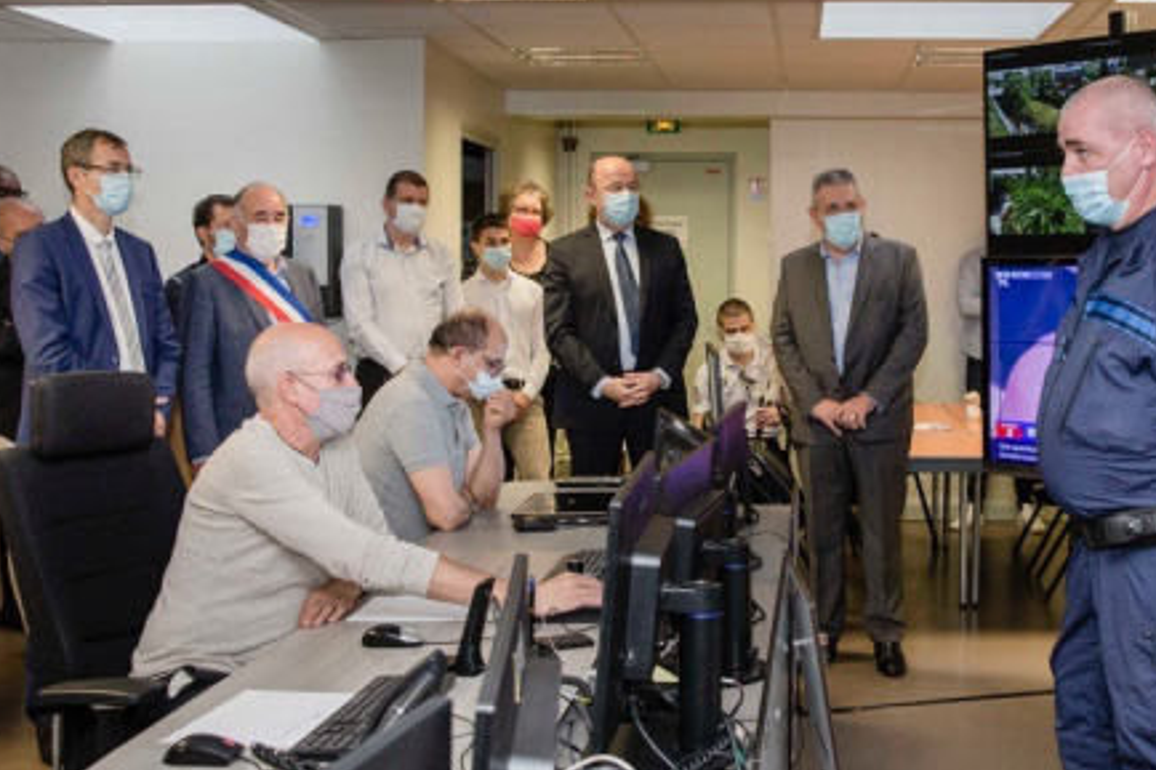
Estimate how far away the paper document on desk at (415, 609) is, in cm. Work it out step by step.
Edges: (356, 610), (467, 608)
Actual size: about 23.3 cm
Size in the image = sqrt((467 - 356)^2 + (610 - 608)^2) = 111 px
Focal length: about 1350 px
Distance = focal length * actual size / size in the image = 1350 * 23.3 / 111 = 283.4 cm
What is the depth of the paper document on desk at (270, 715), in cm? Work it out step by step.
Edges: (162, 742), (353, 693)
Actual size: about 30.6 cm
Size in the image = sqrt((353 - 162)^2 + (742 - 693)^2) = 197 px
Distance = focal length * actual size / size in the image = 1350 * 30.6 / 197 = 209.7 cm
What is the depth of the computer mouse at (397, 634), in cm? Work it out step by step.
Edges: (361, 639), (424, 639)
Actual size: about 11.8 cm
Size in the image = 424 - 361 = 63 px
Distance = focal length * actual size / size in the image = 1350 * 11.8 / 63 = 252.9 cm
